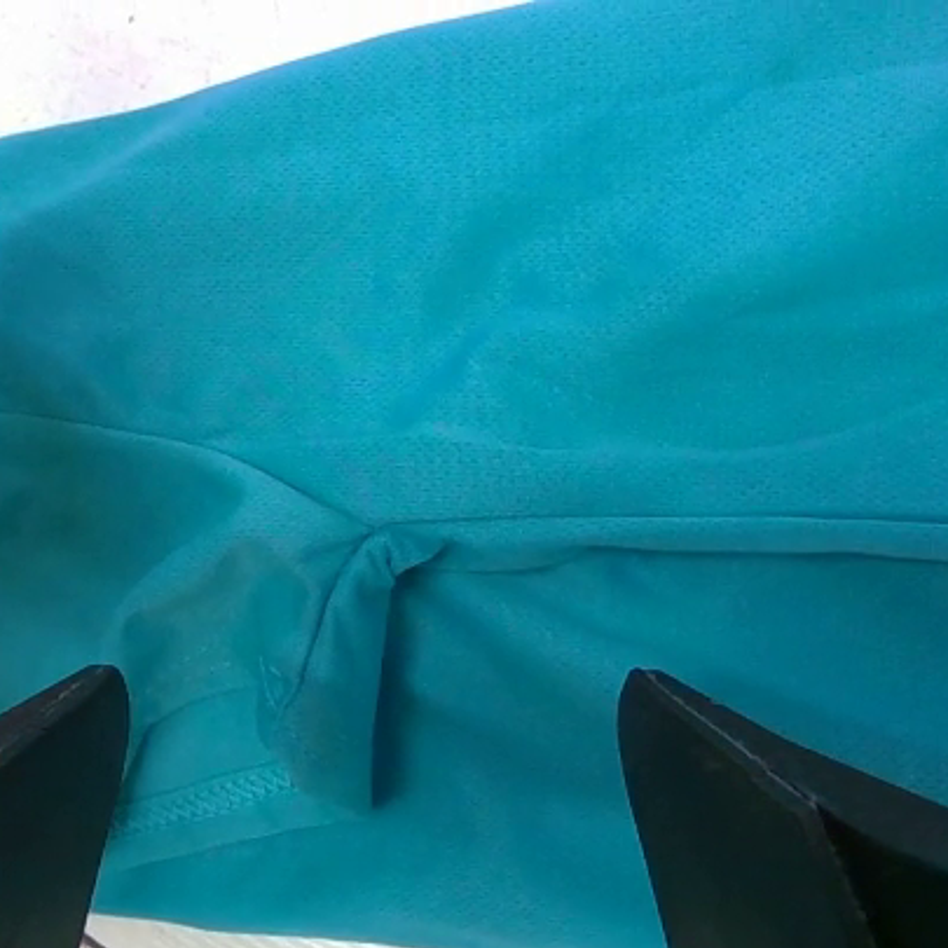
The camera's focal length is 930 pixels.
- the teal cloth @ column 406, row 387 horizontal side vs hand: right
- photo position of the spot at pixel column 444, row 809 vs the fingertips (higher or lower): lower
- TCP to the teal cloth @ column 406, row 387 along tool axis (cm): 7.8
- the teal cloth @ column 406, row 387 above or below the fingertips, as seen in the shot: above
